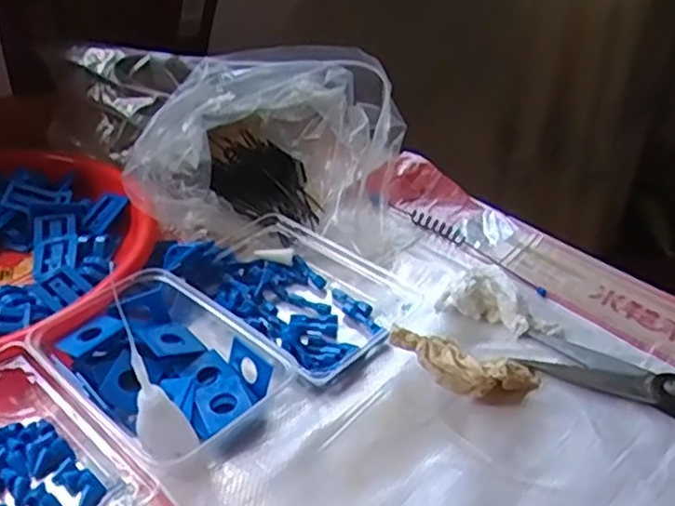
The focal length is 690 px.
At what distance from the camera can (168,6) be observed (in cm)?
78.1

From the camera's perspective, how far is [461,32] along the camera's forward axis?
1492 mm

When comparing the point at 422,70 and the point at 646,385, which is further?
the point at 422,70

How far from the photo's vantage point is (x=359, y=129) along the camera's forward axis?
0.646m

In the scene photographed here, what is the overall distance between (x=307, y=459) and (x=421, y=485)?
7.1cm

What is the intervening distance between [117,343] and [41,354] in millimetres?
50

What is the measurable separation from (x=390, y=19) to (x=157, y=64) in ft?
3.337

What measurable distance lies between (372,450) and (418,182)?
32.8 cm

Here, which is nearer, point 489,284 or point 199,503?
point 199,503

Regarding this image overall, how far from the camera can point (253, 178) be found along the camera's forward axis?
69.9 cm

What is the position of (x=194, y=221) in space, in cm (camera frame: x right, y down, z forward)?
(-12.8, -2.8, 61.8)

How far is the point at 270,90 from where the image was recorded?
62.3 cm

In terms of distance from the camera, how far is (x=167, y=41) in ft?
2.638

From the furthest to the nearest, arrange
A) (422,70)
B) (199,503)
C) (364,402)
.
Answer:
1. (422,70)
2. (364,402)
3. (199,503)

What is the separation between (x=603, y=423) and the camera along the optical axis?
0.458 meters

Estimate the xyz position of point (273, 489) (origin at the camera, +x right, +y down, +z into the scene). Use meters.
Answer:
(-0.038, 0.141, 0.413)

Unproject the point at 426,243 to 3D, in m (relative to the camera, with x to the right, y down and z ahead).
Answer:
(0.081, -0.009, 0.626)

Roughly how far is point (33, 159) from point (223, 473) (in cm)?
40.7

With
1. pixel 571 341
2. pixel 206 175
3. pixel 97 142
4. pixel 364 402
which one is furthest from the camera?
pixel 97 142

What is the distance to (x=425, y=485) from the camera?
41.5 centimetres

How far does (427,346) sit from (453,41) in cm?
119.9

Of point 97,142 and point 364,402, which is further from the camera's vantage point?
point 97,142

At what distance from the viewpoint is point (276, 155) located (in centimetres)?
70.6
